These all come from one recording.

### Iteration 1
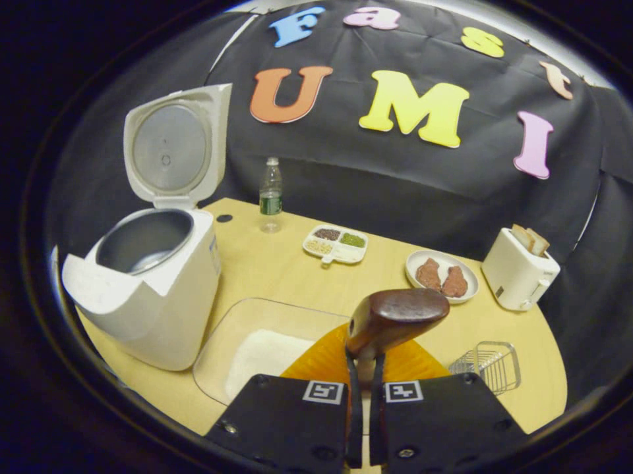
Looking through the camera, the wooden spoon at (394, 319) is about 0.060 m away.
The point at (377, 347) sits 0.077 m from the camera.

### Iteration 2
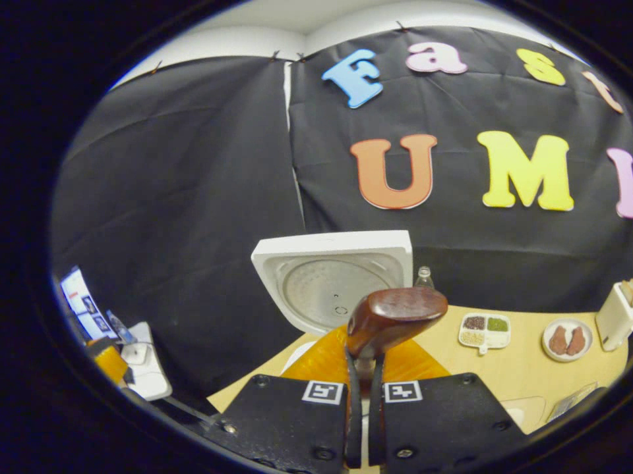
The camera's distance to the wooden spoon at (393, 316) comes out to 0.060 m.
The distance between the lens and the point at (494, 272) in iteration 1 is 0.425 m.

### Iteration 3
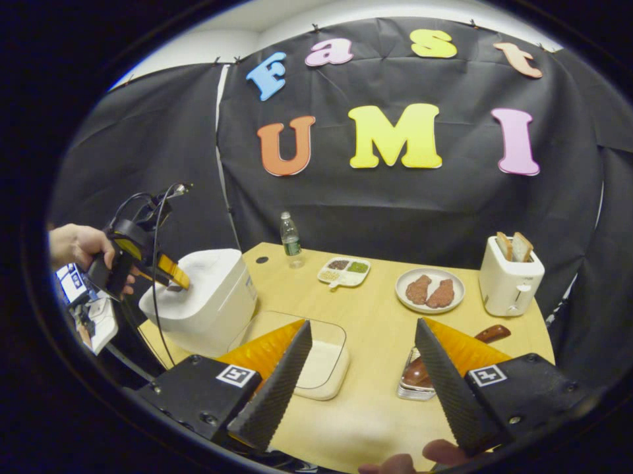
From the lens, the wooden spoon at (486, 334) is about 0.187 m away.
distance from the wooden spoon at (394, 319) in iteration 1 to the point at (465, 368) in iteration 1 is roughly 0.276 m
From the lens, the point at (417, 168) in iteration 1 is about 0.631 m away.
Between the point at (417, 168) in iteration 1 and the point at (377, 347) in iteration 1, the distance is 0.713 m.
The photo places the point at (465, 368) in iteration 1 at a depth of 0.182 m.
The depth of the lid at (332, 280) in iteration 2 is 0.300 m.
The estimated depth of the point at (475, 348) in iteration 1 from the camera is 0.185 m.
